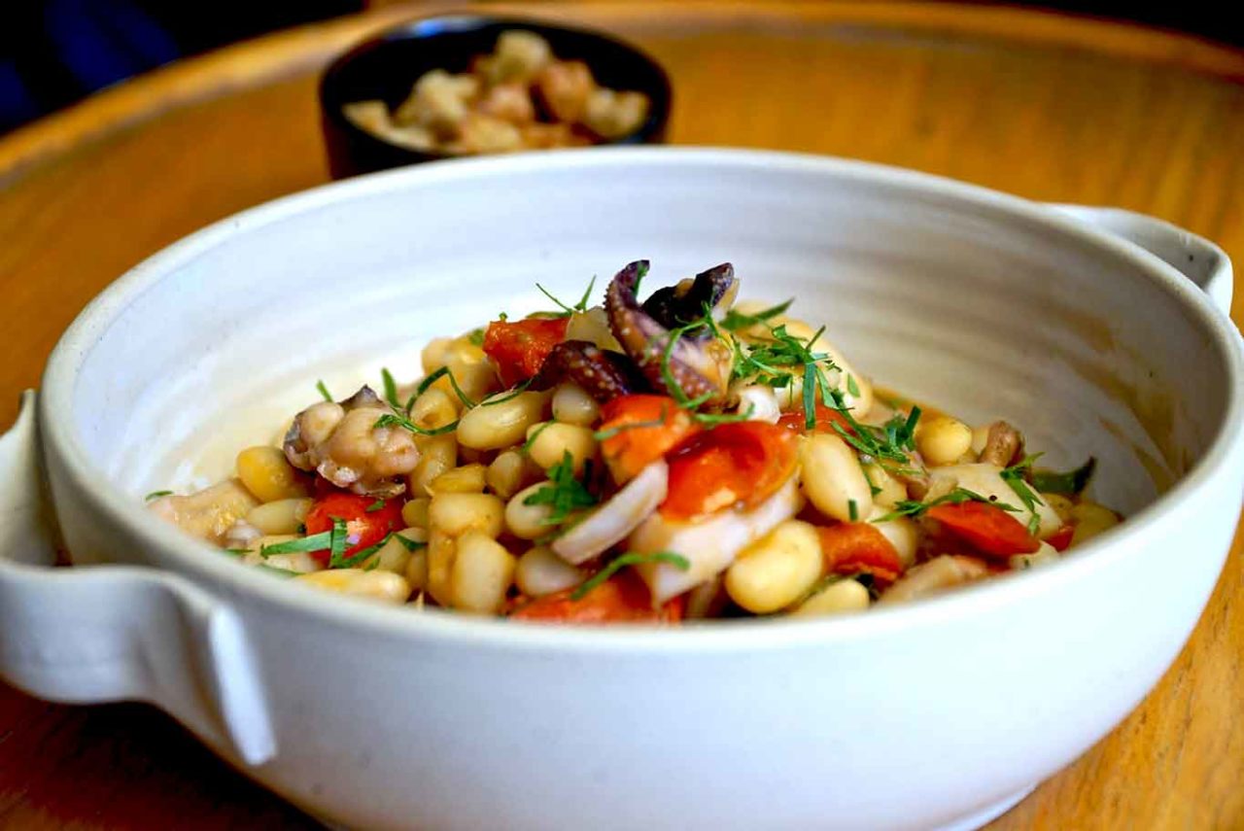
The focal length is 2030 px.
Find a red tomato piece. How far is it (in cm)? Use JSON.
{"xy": [604, 605], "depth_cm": 33.8}
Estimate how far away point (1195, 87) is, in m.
0.610
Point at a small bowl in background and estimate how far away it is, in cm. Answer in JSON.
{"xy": [457, 54], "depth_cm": 60.2}
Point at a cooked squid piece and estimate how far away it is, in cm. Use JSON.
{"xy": [656, 336], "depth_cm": 36.3}
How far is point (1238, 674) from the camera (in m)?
0.384
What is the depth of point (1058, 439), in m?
0.438
